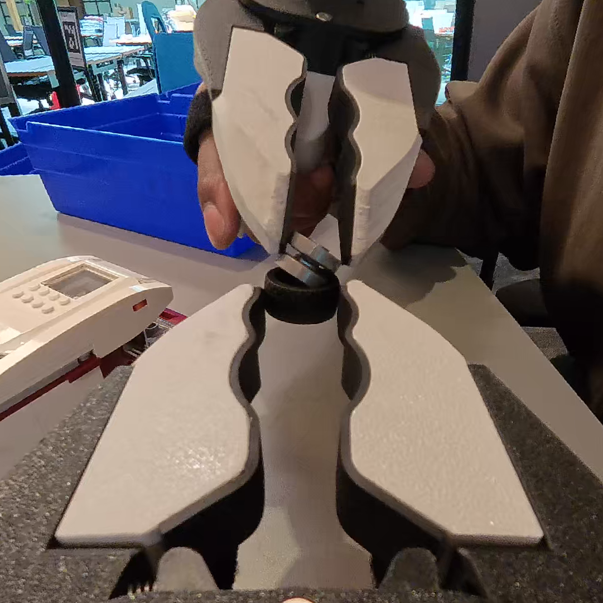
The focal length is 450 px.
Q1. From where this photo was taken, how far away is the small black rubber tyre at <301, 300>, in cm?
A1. 13 centimeters.

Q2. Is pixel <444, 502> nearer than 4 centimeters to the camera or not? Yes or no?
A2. No.

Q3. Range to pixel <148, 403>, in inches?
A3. 3 inches.

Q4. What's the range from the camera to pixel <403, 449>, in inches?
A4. 3 inches.

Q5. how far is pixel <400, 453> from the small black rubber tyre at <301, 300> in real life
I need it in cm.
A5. 6 centimeters.

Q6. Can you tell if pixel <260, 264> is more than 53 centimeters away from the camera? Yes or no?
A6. No.

